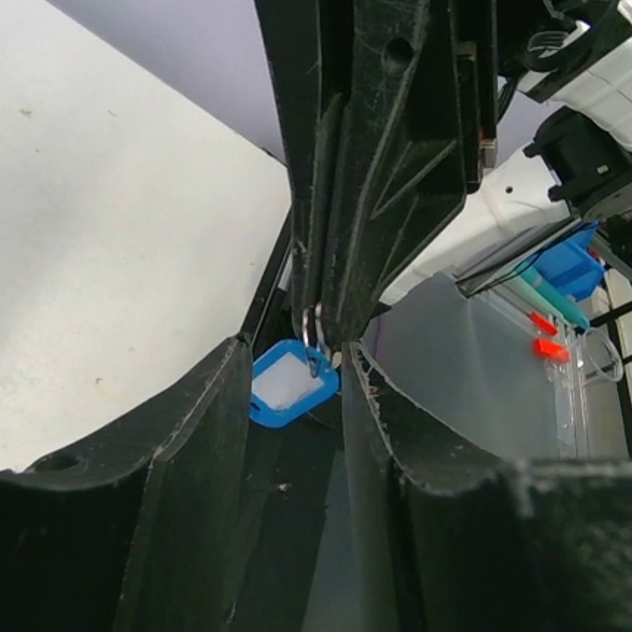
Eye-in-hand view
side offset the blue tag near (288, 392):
Left by 0.2cm
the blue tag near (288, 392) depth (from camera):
17.1cm
